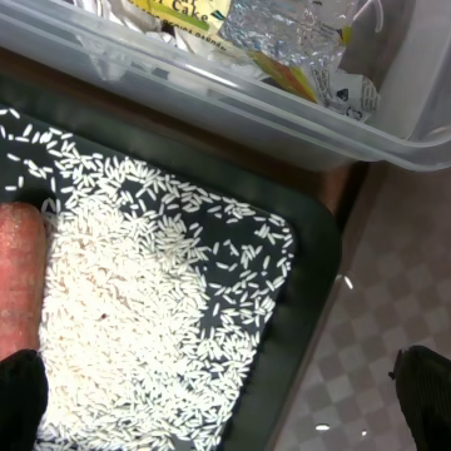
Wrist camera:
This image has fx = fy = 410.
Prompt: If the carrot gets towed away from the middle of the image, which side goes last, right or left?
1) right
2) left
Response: 1)

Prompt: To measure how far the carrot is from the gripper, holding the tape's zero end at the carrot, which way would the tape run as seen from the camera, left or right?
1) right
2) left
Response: 1)

